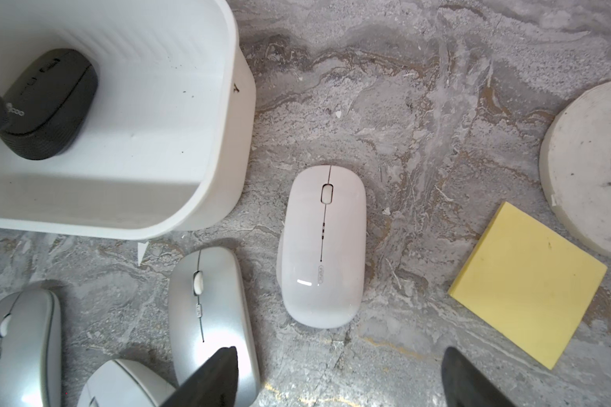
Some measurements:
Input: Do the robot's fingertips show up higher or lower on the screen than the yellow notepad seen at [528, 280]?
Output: lower
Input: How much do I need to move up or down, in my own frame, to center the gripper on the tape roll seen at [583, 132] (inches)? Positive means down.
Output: -2.0
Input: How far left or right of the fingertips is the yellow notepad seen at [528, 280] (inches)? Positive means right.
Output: +5.1
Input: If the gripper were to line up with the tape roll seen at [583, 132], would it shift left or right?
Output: right
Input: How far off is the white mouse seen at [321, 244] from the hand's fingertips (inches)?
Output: 3.5
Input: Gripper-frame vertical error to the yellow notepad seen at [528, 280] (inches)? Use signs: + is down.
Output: +1.3
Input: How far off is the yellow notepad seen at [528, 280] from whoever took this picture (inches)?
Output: 7.2
